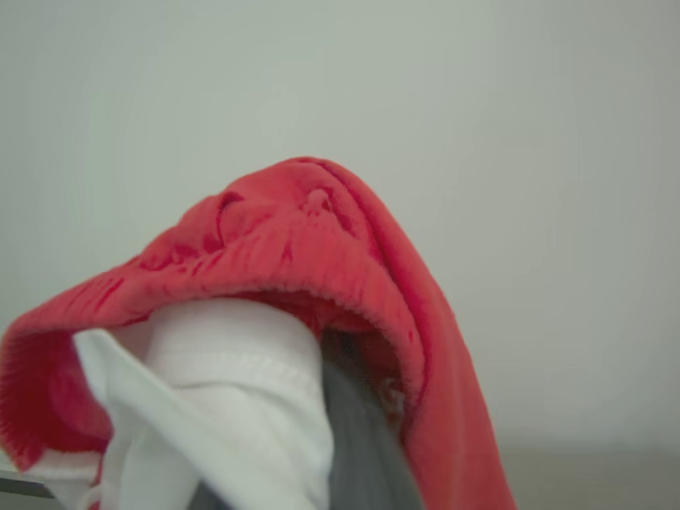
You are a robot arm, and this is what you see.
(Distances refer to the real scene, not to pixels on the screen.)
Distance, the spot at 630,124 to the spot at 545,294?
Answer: ~11.3 inches
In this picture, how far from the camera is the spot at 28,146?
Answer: ~19.4 inches
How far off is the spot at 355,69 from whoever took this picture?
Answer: ~20.2 inches
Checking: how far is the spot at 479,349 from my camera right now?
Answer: ~24.1 inches
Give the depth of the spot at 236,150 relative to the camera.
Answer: ~20.6 inches
